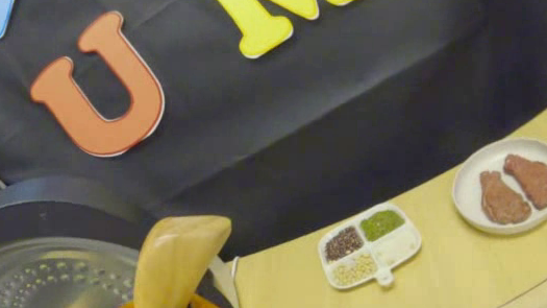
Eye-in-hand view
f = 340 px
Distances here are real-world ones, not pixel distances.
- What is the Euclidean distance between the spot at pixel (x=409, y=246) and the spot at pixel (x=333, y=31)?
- 0.443 m
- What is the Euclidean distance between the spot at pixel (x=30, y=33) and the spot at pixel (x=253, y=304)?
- 0.824 m
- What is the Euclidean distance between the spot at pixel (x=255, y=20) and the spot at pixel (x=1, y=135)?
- 0.693 m
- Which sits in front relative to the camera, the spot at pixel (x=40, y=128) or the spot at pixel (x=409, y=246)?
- the spot at pixel (x=409, y=246)
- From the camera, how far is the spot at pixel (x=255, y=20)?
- 0.605 m
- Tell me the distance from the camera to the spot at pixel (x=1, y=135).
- 0.635 m
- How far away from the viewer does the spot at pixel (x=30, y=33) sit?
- 0.581 m
